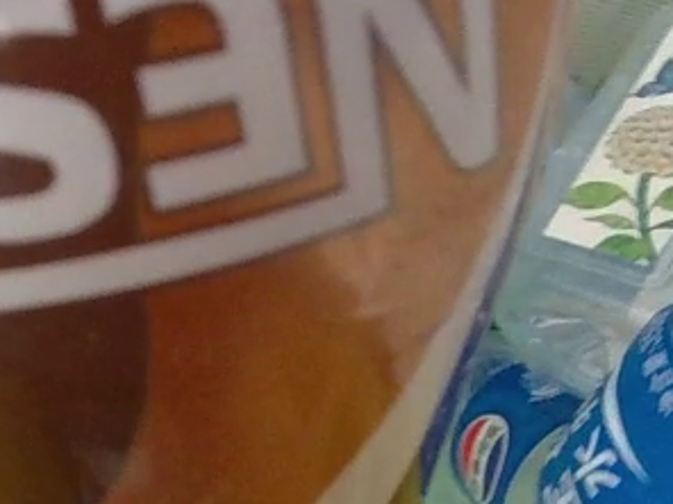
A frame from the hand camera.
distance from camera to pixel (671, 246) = 20.1 cm.
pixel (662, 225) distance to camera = 20.3 cm.
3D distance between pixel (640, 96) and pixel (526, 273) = 5.1 cm.
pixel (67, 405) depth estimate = 4.9 cm.
